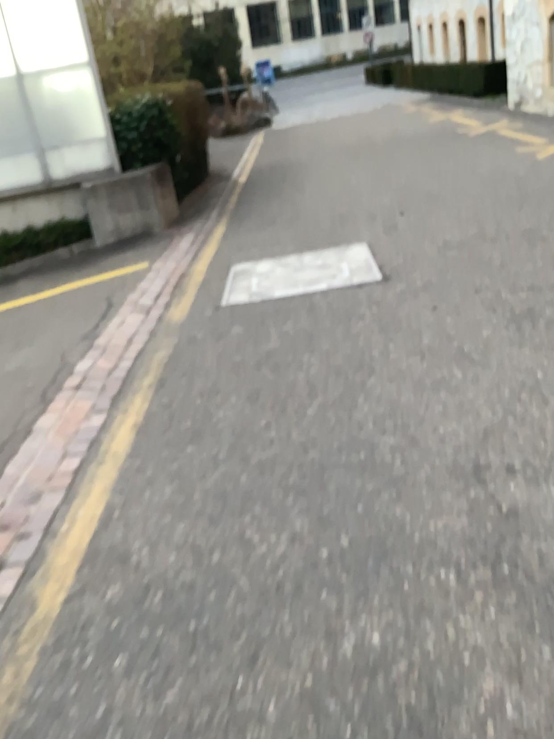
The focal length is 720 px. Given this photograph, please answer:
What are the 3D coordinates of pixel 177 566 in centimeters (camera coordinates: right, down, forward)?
(-32, 62, 231)

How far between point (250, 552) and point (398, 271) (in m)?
2.89

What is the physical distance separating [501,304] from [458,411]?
126 centimetres

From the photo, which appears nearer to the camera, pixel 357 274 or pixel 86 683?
pixel 86 683

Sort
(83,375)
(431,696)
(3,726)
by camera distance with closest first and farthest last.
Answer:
(431,696)
(3,726)
(83,375)

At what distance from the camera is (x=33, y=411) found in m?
3.66

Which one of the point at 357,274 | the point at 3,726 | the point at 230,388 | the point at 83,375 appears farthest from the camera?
the point at 357,274

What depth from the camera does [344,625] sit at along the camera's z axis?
76.7 inches

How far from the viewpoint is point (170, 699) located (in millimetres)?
1813

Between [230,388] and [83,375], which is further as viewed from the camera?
[83,375]

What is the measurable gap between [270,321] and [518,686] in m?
2.91

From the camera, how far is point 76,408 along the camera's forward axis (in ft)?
11.9

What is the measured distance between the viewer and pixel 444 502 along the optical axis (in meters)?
2.37

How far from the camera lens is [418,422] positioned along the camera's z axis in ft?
9.53

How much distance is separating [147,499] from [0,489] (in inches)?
26.9

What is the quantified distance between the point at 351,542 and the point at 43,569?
1025 mm

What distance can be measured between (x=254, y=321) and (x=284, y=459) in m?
1.70

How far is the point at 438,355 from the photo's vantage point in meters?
3.48

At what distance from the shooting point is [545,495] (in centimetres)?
230

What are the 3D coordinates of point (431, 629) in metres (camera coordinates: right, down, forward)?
(0.39, 0.66, 1.88)

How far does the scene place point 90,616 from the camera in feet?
7.09

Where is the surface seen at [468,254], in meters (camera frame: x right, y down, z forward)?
(1.29, -0.77, 4.86)
